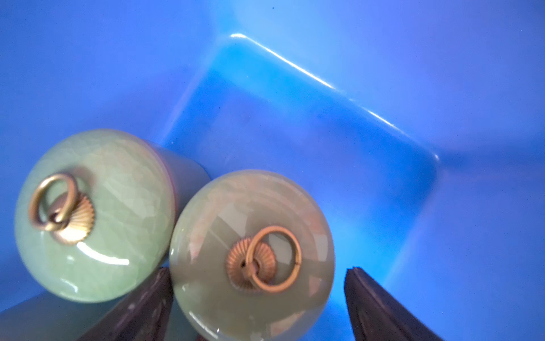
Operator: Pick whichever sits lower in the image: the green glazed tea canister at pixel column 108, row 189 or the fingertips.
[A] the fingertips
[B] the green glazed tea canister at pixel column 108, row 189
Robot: [A]
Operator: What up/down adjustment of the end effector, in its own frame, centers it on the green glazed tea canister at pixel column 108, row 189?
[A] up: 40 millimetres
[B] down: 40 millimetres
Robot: [A]
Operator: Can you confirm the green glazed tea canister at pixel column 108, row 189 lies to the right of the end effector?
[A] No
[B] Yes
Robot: [A]
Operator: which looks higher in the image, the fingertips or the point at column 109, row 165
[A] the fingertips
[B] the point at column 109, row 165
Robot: [B]
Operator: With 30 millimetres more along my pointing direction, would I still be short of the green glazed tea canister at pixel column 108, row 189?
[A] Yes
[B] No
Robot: [B]
